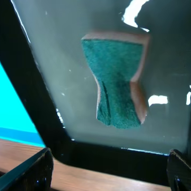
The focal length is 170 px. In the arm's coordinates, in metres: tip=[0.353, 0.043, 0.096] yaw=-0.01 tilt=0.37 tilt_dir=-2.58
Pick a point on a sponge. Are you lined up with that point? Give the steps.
Sponge: at (119, 85)
Where the gripper would land: (138, 81)
Gap right in the picture ≈ -0.015 m
Gap up in the picture ≈ -0.001 m
Picture right, in the arm's axes = (cos(yaw), sin(yaw)) = (cos(-0.01), sin(-0.01)) = (1.000, -0.010)
Picture up, in the arm's axes = (-sin(yaw), cos(yaw)) = (0.010, 1.000)
Move = gap right * picture right + gap up * picture up = -0.015 * (1.000, -0.010) + (-0.001) * (0.010, 1.000) = (-0.015, -0.001) m
New position = tip + move = (0.353, 0.043) + (-0.015, -0.001) = (0.338, 0.042) m
Length of the move = sqrt((-0.015)^2 + (-0.001)^2) = 0.015 m
Lined up (within 0.02 m)? 0.015 < 0.02, so yes
